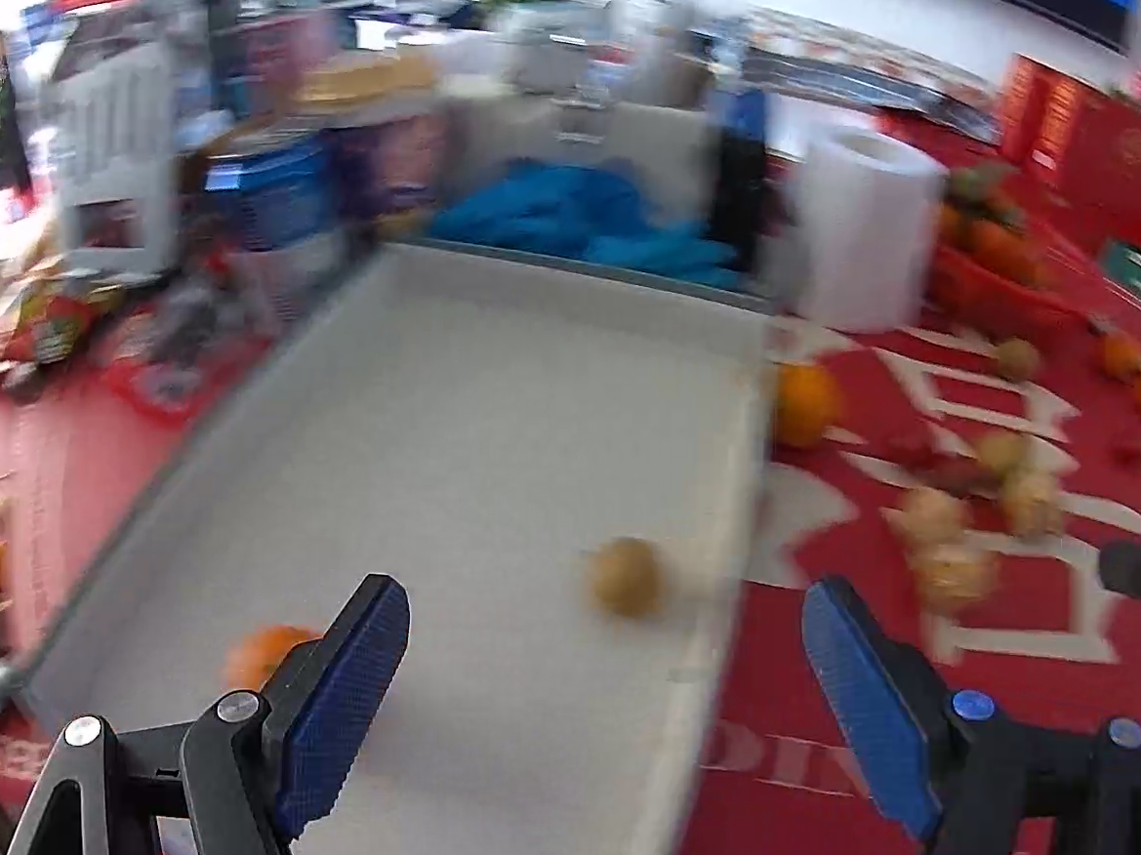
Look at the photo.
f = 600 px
> If the hand sits mid-frame, which side of it, right or left, has more room to spare because of the paper towel roll?
[A] left
[B] right
[A]
> Suppose the image is mirrored across its vertical midline. Is the paper towel roll then right or left of centre?
[A] right
[B] left
[B]
> If you set aside whichever of the paper towel roll and the brown kiwi-like fruit at <625, 577> is farther from the camera, is the paper towel roll what remains?
[A] yes
[B] no
[B]
